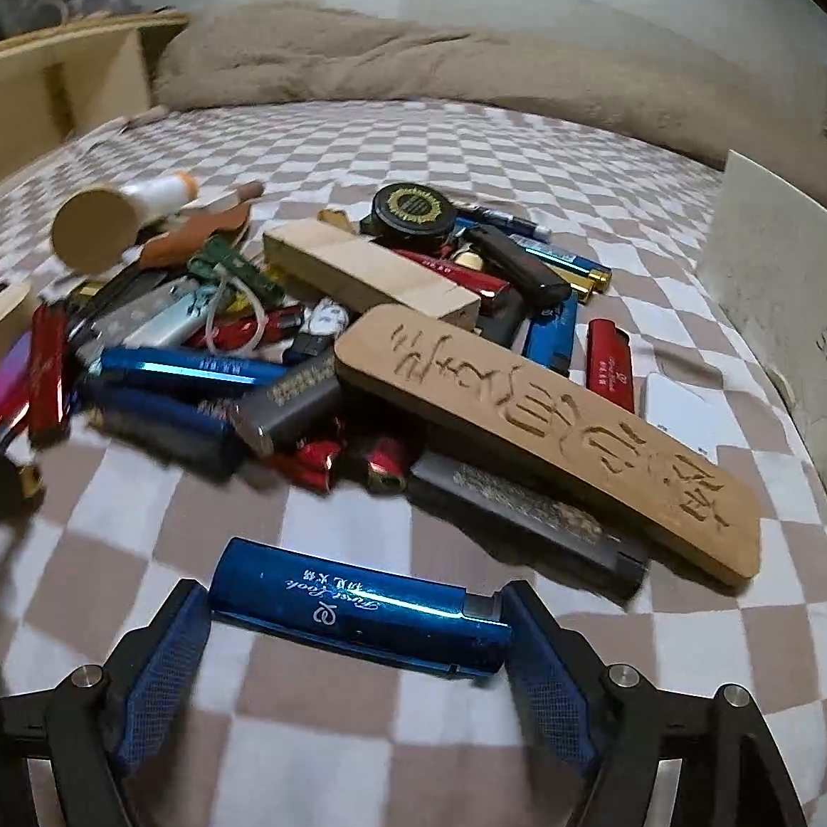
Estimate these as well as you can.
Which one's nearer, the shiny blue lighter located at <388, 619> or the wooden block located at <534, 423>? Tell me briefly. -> The shiny blue lighter sits closer.
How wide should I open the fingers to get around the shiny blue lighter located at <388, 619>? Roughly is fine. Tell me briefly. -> 2 cm wide.
